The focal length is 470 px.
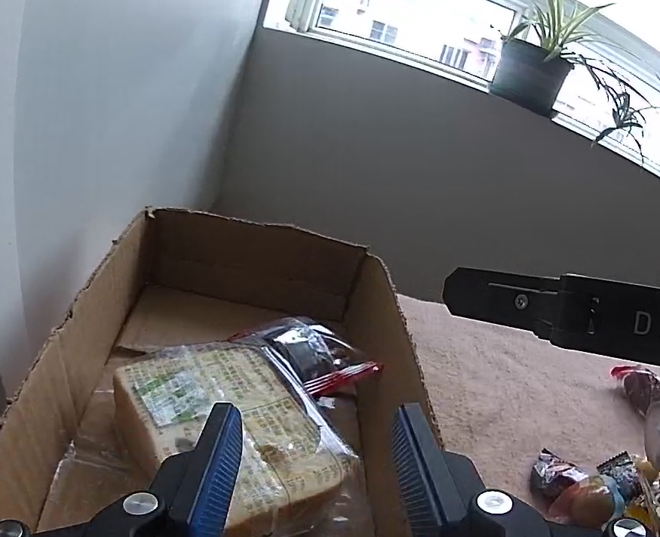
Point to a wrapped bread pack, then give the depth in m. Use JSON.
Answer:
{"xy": [276, 450], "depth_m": 0.179}

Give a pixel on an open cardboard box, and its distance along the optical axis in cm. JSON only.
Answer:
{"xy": [402, 335], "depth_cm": 25.4}

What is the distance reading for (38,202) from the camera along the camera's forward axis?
0.700 ft

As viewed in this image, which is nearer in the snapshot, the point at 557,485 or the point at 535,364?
the point at 557,485

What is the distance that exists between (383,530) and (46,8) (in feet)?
0.955

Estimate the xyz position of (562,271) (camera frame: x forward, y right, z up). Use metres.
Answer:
(0.905, 0.497, -0.001)

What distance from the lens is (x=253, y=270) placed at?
1.085 feet

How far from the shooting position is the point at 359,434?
10.10 inches

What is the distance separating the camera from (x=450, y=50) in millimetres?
1427

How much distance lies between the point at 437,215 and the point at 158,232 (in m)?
0.636

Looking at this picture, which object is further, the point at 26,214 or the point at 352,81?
the point at 352,81

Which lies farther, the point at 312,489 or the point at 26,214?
the point at 26,214

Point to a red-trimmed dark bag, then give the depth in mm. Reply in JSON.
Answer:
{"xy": [641, 385], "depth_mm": 358}

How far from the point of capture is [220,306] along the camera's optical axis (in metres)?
0.326

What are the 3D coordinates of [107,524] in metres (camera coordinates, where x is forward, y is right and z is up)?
(0.066, -0.039, -0.045)

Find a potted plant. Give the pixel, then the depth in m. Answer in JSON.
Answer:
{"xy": [538, 65], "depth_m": 0.720}

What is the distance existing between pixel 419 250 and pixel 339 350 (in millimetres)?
649

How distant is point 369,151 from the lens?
799mm

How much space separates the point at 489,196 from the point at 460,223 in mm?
78

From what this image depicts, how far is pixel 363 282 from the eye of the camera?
0.331 m

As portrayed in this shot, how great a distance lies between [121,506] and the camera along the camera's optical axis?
71mm
